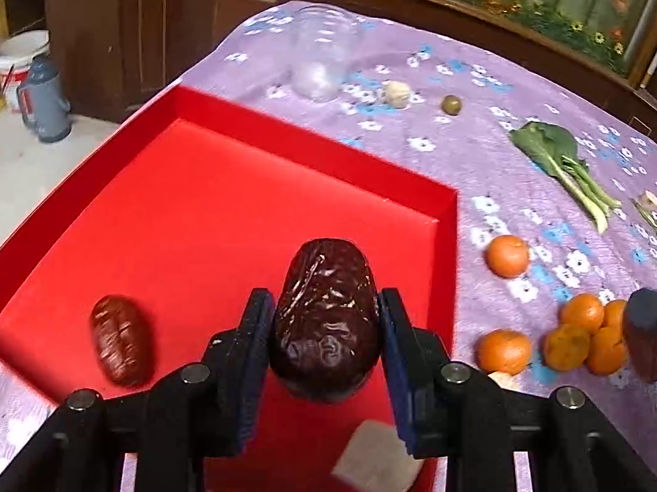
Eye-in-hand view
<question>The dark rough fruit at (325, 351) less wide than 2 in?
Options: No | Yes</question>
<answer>Yes</answer>
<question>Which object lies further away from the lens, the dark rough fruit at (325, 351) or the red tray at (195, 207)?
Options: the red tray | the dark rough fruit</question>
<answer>the red tray</answer>
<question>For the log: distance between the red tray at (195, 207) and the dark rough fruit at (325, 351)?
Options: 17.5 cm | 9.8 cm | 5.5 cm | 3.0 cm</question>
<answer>17.5 cm</answer>
